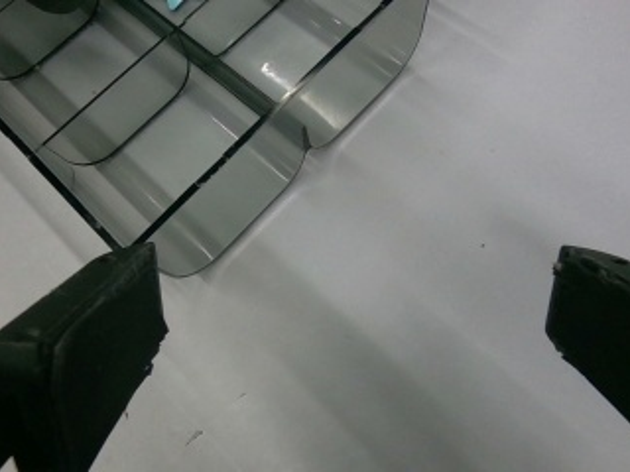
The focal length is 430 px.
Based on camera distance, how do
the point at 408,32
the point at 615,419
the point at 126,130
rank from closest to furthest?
the point at 615,419 → the point at 408,32 → the point at 126,130

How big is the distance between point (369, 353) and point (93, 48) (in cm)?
16.7

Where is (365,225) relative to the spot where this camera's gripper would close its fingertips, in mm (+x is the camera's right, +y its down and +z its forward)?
(8, -12, 34)

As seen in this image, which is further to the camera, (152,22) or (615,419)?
(152,22)

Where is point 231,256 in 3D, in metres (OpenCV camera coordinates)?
(-0.029, 0.007, 0.147)

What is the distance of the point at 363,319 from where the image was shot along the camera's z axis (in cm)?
13.7

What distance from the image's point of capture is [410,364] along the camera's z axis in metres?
0.132

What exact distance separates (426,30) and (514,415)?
0.467ft

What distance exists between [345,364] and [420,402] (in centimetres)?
2.5

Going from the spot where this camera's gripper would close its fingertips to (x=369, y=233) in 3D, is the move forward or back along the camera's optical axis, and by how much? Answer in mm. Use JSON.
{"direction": "forward", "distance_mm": 33}

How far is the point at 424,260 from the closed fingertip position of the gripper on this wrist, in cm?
3.9

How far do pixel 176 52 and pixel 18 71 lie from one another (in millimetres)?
69

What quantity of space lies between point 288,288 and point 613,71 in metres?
0.143

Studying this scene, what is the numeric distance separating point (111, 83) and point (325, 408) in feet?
0.474

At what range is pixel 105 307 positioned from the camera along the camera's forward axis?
0.069 meters

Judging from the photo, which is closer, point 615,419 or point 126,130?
point 615,419

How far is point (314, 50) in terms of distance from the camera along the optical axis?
0.555 ft

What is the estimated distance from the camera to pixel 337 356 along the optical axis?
0.441 feet

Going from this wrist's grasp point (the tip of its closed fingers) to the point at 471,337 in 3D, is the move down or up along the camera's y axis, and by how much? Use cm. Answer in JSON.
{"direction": "down", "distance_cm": 2.3}

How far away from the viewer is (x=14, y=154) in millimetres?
169

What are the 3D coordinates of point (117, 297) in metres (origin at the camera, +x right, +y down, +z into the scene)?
(-0.033, 0.011, 0.072)

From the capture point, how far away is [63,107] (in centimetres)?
17.3

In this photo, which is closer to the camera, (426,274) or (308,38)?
(426,274)

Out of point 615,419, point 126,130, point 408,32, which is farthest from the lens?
point 126,130

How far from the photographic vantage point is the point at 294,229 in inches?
5.85

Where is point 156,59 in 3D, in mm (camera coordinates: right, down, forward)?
(-65, -72, 175)

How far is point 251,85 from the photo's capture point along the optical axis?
166mm
